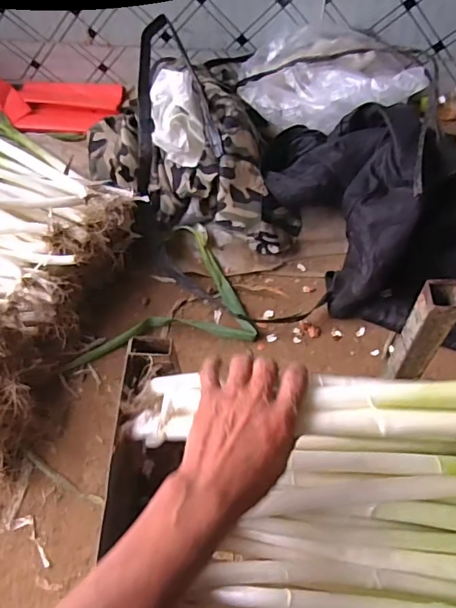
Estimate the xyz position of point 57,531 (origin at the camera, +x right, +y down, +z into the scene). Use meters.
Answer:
(-0.237, 0.316, 0.674)

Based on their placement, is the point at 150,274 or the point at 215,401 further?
the point at 150,274

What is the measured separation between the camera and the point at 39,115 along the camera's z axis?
1102mm

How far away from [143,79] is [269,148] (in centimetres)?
26.3

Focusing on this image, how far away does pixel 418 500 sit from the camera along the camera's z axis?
1.561ft

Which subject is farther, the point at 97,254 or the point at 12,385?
the point at 97,254

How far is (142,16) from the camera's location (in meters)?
1.005

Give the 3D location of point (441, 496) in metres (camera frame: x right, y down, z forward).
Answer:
(0.208, 0.188, 0.474)

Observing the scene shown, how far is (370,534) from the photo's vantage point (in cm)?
47.1

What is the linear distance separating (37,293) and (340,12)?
79.3 centimetres

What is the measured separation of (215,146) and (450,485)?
633 mm

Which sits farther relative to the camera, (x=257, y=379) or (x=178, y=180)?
(x=178, y=180)

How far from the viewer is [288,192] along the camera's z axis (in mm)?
842

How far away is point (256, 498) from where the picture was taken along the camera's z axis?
1.198 ft

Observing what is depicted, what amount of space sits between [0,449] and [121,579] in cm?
45.4

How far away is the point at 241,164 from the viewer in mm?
853

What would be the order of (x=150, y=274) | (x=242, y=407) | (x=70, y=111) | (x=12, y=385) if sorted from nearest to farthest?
(x=242, y=407)
(x=12, y=385)
(x=150, y=274)
(x=70, y=111)

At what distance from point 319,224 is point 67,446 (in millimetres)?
590

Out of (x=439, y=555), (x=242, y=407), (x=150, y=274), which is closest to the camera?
(x=242, y=407)

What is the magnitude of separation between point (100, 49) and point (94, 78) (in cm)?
7.5

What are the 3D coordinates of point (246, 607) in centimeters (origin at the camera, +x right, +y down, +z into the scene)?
(1.7, 27.6, 44.2)

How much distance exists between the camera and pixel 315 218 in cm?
93.0

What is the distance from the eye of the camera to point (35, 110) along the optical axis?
110.6 centimetres
